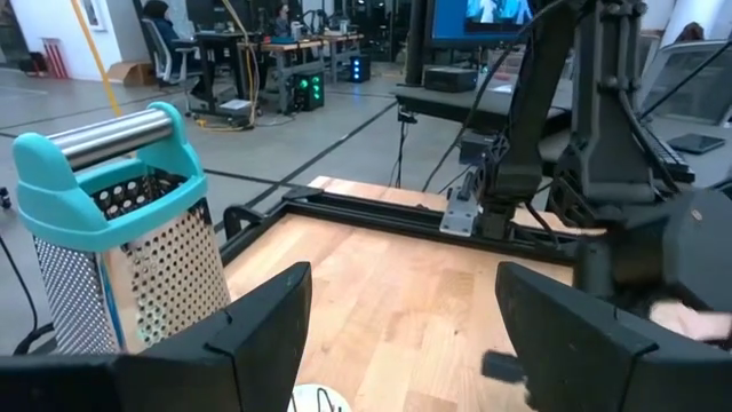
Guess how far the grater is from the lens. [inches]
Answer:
9.7 inches
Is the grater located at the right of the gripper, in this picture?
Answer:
Nope
